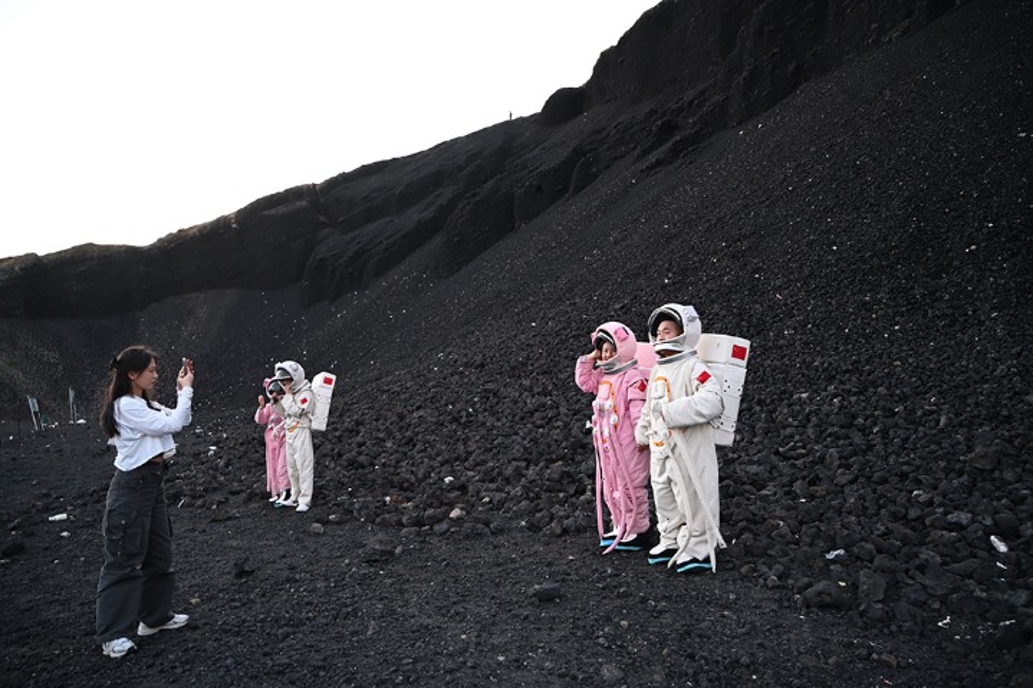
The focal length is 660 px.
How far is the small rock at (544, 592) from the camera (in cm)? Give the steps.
Opposite edges: (530, 595), (561, 590)
Actual span ≈ 22.9 cm
Span in pixels = sqrt((561 - 530)^2 + (595 - 590)^2) = 31 px
Depth = focal length * actual span / span in pixels = 660 * 22.9 / 31 = 487.5 cm
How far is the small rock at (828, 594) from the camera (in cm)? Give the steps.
Opposite edges: (802, 596), (849, 597)
Actual span ≈ 31.1 cm
Span in pixels = sqrt((849 - 802)^2 + (597 - 596)^2) = 47 px
Depth = focal length * actual span / span in pixels = 660 * 31.1 / 47 = 436.7 cm
